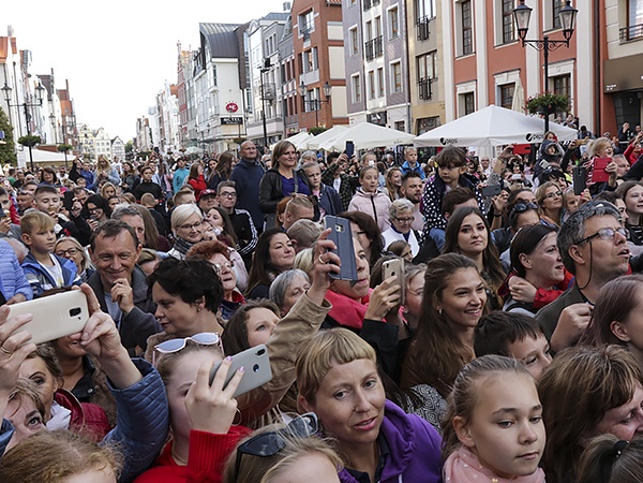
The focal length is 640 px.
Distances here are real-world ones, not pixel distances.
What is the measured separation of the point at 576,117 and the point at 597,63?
6.15 feet

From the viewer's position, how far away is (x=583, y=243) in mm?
4044

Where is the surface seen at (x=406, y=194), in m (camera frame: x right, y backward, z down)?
(1.18, -8.77, -0.64)

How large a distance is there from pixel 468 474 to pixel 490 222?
5.42 m

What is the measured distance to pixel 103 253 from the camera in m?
4.88

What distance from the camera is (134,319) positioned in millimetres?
4229

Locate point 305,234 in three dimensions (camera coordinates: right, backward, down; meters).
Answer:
(-0.13, -5.71, -0.06)

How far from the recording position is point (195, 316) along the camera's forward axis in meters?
3.81

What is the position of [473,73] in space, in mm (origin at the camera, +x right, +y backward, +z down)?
(6571, -27285, -7268)

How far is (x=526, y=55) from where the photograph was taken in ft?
76.5

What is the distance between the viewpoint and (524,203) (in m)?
5.82

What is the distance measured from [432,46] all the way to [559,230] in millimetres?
27919

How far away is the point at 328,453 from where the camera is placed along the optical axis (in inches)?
83.2

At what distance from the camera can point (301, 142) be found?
2391 centimetres

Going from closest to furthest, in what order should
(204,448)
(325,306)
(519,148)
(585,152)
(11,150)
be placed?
(204,448)
(325,306)
(585,152)
(519,148)
(11,150)

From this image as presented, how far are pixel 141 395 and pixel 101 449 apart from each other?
27 cm

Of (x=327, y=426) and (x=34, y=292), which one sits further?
(x=34, y=292)

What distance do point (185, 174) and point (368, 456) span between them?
528 inches

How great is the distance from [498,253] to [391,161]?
16.2m

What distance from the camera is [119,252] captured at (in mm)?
4885

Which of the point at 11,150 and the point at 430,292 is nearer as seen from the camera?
the point at 430,292

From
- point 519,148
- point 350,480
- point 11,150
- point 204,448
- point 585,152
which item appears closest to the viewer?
point 204,448

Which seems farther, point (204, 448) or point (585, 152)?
point (585, 152)
